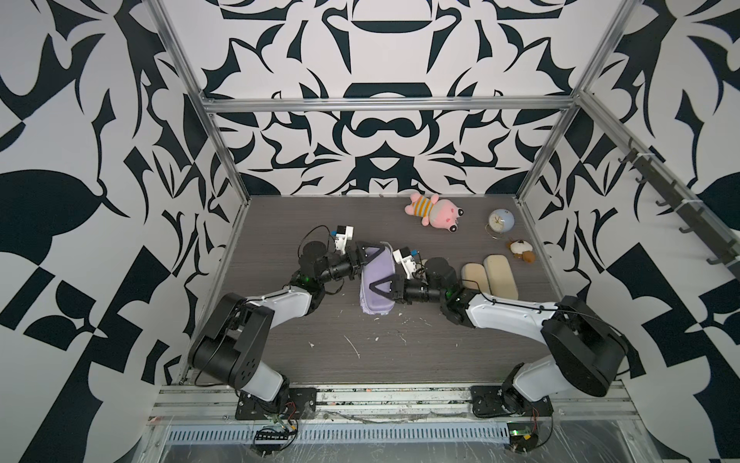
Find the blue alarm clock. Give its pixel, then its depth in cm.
(501, 221), 105.1 cm
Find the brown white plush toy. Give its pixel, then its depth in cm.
(522, 249), 102.9 cm
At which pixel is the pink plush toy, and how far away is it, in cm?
(438, 213), 109.4 cm
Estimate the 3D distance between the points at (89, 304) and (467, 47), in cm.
110.4
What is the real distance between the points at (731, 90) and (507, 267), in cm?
61.9
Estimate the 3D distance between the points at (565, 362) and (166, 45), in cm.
117.0
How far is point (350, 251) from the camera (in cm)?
74.8
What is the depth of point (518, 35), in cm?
81.2
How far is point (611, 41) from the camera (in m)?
0.798
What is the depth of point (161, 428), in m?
0.722
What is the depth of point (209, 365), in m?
0.444
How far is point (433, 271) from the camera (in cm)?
66.3
